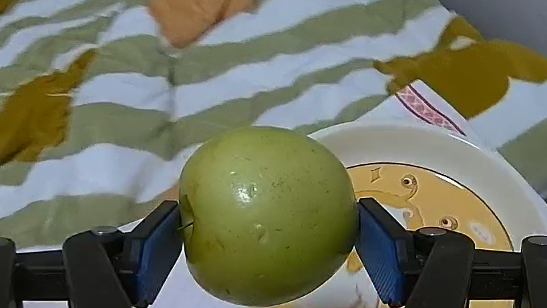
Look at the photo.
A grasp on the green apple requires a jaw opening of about 4.7 centimetres.
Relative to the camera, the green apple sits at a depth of 12.3 centimetres.
